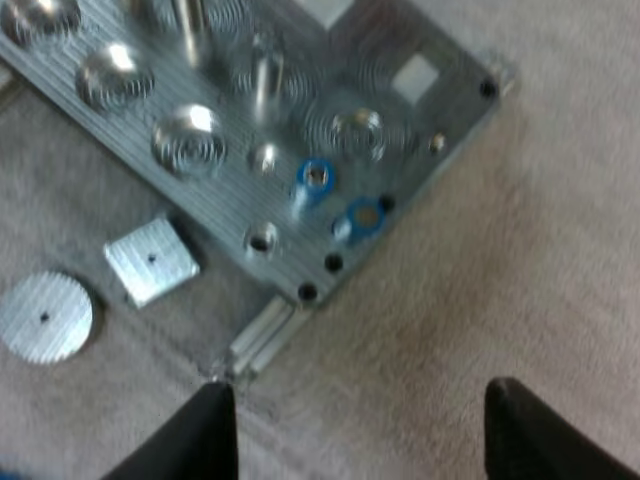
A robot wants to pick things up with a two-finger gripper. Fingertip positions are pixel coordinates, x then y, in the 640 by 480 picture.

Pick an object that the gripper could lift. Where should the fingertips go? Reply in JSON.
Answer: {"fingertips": [[110, 293], [201, 236]]}

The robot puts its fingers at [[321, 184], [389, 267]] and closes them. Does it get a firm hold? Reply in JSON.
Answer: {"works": false, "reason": "blocked"}

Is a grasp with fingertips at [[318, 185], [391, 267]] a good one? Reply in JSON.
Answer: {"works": false, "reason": "blocked"}

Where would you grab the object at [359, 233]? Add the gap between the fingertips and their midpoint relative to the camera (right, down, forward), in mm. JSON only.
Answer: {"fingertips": [[342, 266], [366, 189]], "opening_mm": 43, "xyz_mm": [14, -12, 320]}

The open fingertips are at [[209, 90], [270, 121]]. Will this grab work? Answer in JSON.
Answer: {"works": false, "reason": "misses"}

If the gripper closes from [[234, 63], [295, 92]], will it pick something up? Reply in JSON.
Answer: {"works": true}

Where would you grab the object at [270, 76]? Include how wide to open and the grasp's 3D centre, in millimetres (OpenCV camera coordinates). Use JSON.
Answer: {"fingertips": [[241, 98], [291, 57]], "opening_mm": 36, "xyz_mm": [-32, -92, 326]}

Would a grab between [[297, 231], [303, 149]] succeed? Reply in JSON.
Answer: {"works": true}

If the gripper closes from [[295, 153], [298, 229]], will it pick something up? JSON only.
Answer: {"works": true}

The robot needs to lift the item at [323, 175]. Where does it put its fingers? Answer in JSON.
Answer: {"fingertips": [[278, 229], [347, 158]]}

